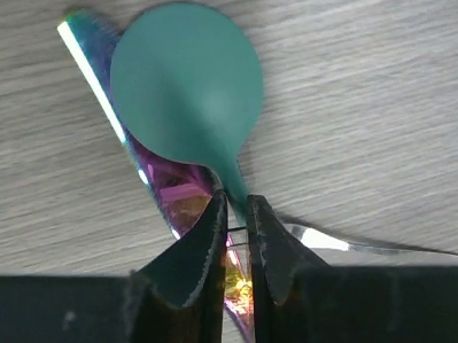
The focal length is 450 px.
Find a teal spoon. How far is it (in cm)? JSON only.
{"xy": [186, 72], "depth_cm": 12.4}
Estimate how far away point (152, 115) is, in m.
0.128
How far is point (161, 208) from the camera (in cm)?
15.1
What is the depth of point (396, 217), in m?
0.180
